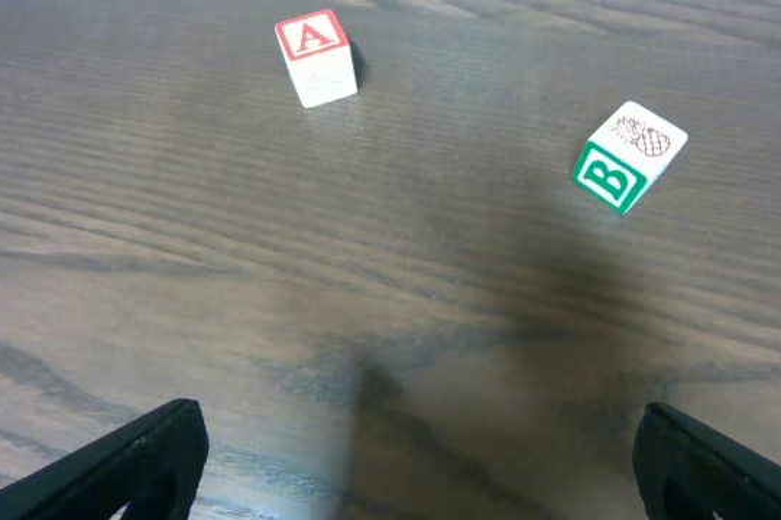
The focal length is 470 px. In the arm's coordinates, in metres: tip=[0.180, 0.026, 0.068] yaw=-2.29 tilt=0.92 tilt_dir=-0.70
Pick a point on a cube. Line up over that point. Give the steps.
Cube: at (635, 143)
Going straight down, the gripper lands at: (416, 456)
Offset right in the picture ≈ 0.090 m
Offset up in the picture ≈ 0.117 m
Picture right, in the arm's axes = (cos(yaw), sin(yaw)) = (cos(-2.29), sin(-2.29)) = (-0.659, -0.752)
Picture up, in the arm's axes = (-sin(yaw), cos(yaw)) = (0.752, -0.659)
Move = offset right * picture right + offset up * picture up = 0.090 * (-0.659, -0.752) + 0.117 * (0.752, -0.659) = (0.029, -0.145) m
New position = tip + move = (0.180, 0.026) + (0.029, -0.145) = (0.209, -0.119) m
Length of the move = sqrt(0.029^2 + (-0.145)^2) = 0.148 m
Lined up before moving (within 0.02 m)? 0.148 >= 0.02, so no
